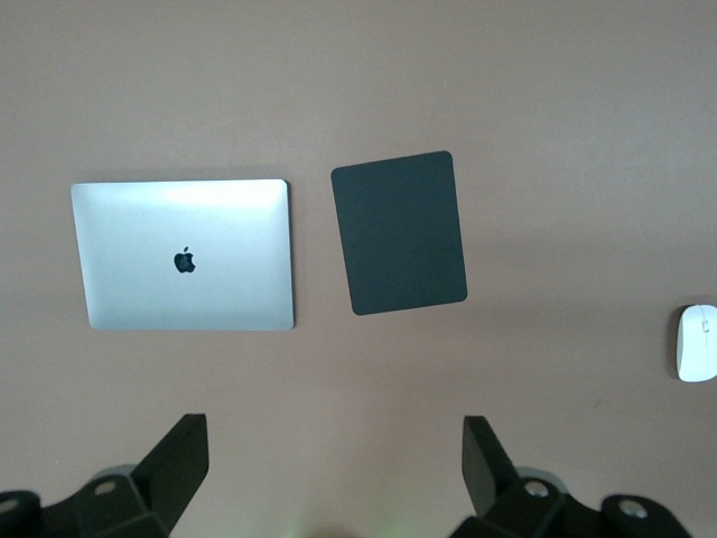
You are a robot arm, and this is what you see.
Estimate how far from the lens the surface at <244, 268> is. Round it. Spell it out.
Sixty-one centimetres
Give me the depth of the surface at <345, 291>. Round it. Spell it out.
Sixty-two centimetres
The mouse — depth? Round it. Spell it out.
Fifty-nine centimetres
